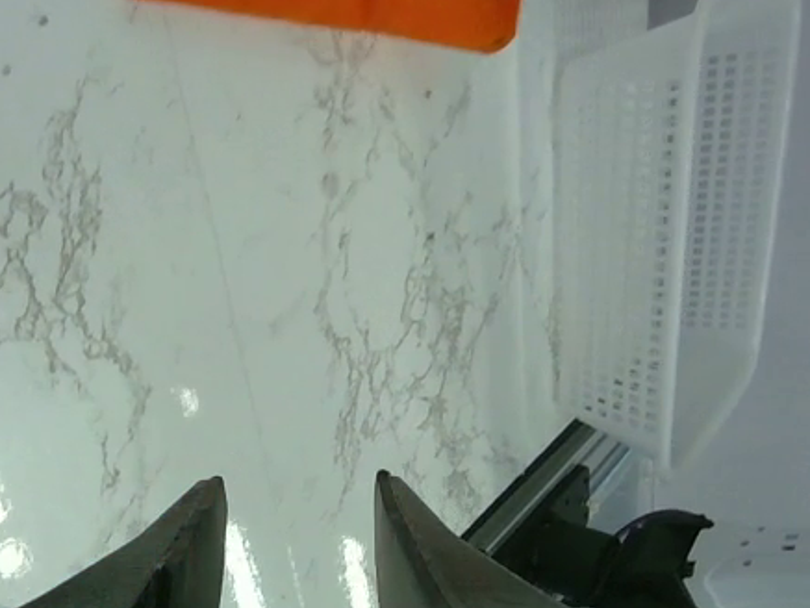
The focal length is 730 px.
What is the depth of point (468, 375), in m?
0.507
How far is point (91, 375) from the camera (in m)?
0.289
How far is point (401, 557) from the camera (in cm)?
10.3
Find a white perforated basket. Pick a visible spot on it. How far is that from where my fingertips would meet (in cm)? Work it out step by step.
Where the fingertips would meet: pixel (295, 489), depth ≈ 14.9 cm
White perforated basket: pixel (673, 112), depth ≈ 44.5 cm
Forward = object depth - fingertip depth = 44.5 - 14.9 = 29.6 cm
Right of the fingertips ≈ 23.0 cm
Down from the fingertips ≈ -19.5 cm
Straight-line distance = √(forward² + right² + down²) = √(29.6² + 23.0² + (-19.5)²) = 42.3 cm
